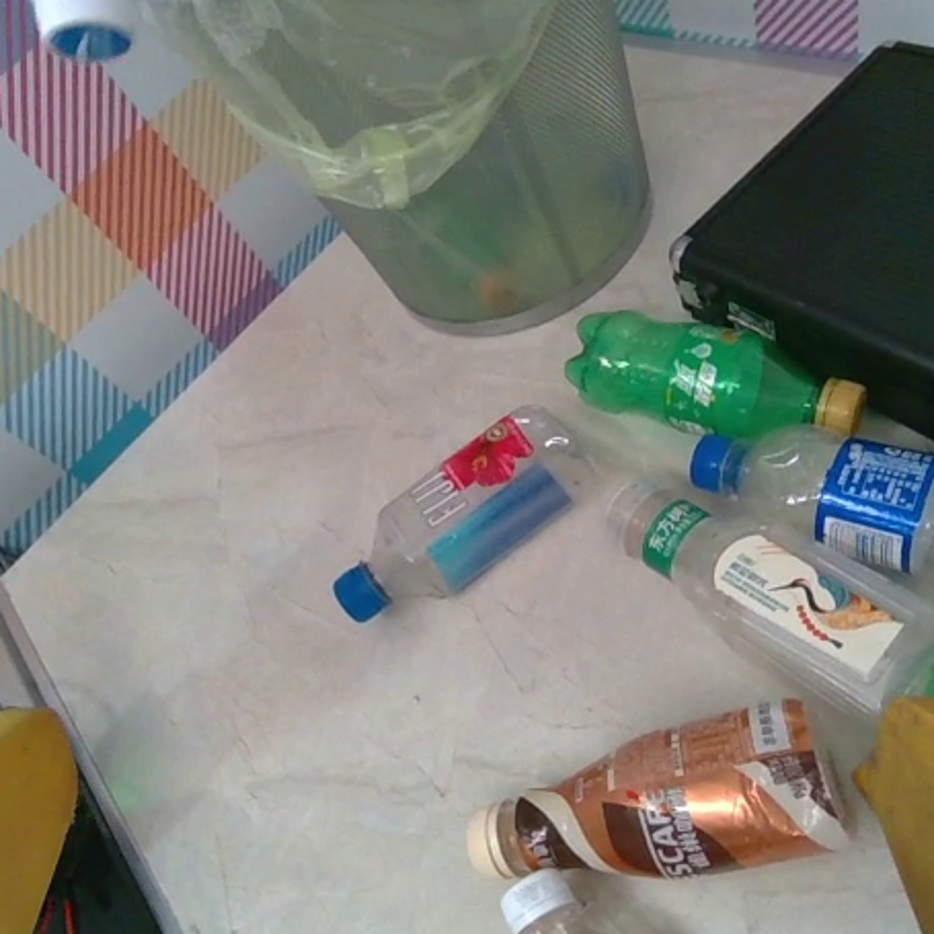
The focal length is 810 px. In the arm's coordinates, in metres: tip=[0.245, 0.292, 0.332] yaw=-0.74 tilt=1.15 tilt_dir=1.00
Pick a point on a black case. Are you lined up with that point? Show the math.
Black case: pixel (918, 218)
Going straight down, the gripper lands: below the picture
Error right in the picture ~ 0.162 m
Error up in the picture ~ 0.316 m
Picture right, in the arm's axes = (cos(yaw), sin(yaw)) = (cos(-0.74), sin(-0.74)) = (0.738, -0.674)
Picture up, in the arm's axes = (-sin(yaw), cos(yaw)) = (0.674, 0.738)
Move = error right * picture right + error up * picture up = 0.162 * (0.738, -0.674) + 0.316 * (0.674, 0.738) = (0.333, 0.124) m
Target = tip + move = (0.245, 0.292) + (0.333, 0.124) = (0.578, 0.416) m
Distance to move = sqrt(0.333**2 + 0.124**2) = 0.355 m
Lined up (within 0.02 m)? 0.355 >= 0.02, so no
